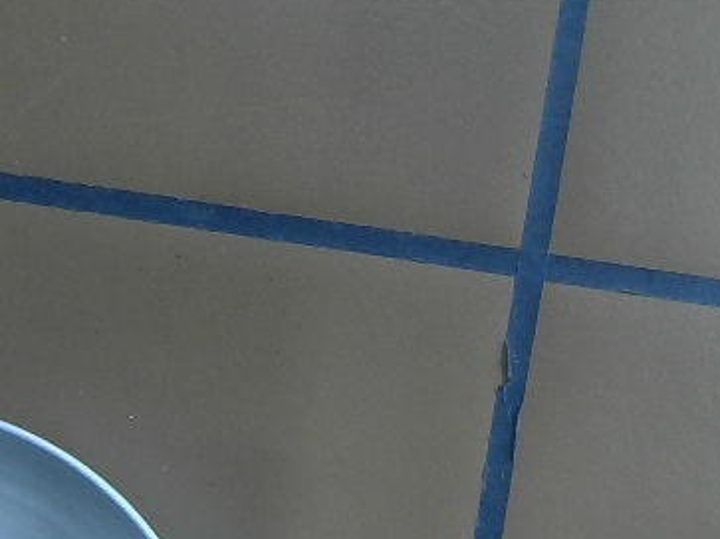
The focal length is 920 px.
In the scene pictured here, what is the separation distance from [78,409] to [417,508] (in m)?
0.13

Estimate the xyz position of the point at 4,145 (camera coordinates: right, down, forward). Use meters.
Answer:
(-0.129, -0.045, 0.336)

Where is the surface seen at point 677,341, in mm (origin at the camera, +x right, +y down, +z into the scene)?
(114, 26, 330)

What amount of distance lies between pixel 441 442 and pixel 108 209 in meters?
0.15

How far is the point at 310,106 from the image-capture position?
0.34m

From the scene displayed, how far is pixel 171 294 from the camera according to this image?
333 mm

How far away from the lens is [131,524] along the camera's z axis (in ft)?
1.01

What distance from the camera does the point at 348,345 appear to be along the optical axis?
33.1 centimetres

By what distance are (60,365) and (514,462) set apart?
169mm

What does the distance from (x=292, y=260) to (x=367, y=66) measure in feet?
0.25

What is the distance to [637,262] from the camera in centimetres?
33.2

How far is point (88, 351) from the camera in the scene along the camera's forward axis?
0.33 metres

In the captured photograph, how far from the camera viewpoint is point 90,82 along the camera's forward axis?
1.105 ft

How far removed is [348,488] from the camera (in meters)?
0.33

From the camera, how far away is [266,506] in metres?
0.33

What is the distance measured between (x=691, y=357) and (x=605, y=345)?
0.03 metres

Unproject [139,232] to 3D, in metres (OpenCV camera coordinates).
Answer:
(-0.080, -0.013, 0.334)

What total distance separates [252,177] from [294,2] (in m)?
0.06
